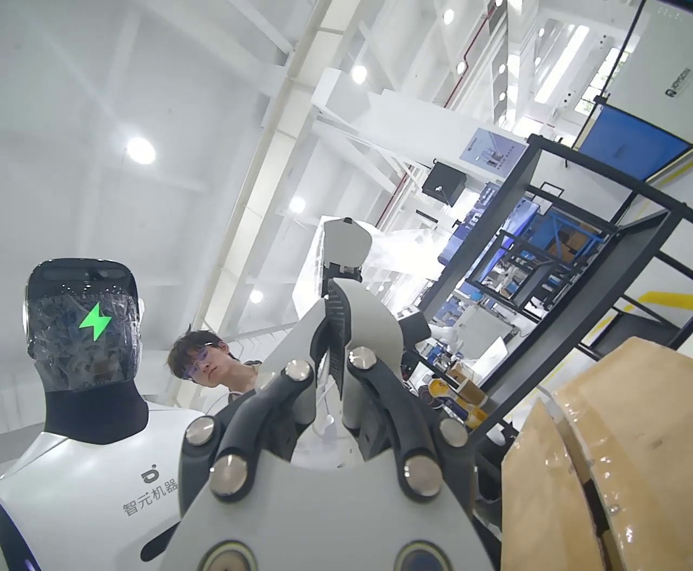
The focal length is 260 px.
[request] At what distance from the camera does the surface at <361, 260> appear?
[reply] 27.1 cm
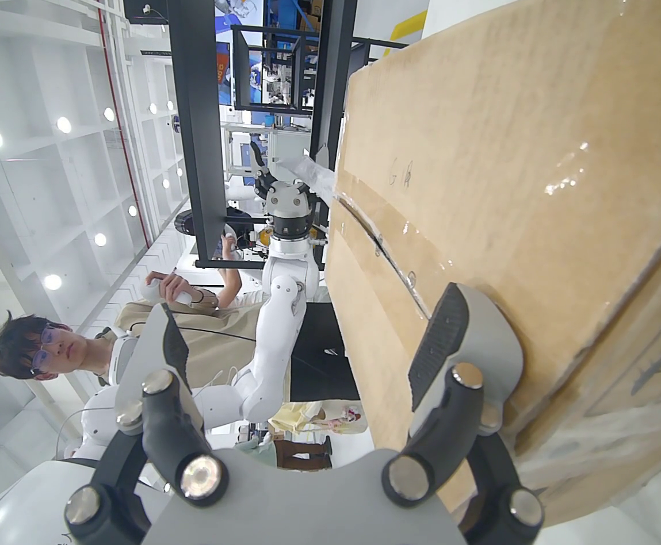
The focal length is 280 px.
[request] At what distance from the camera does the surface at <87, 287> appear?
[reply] 367.7 cm
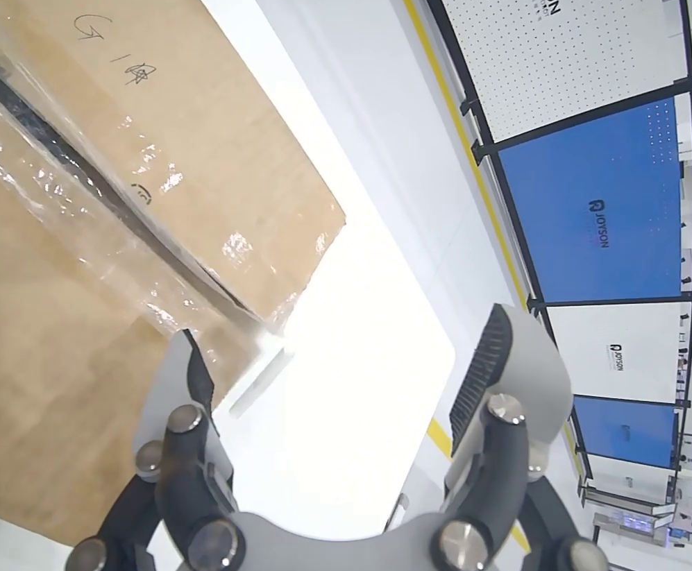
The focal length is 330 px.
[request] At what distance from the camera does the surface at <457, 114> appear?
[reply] 215.4 cm
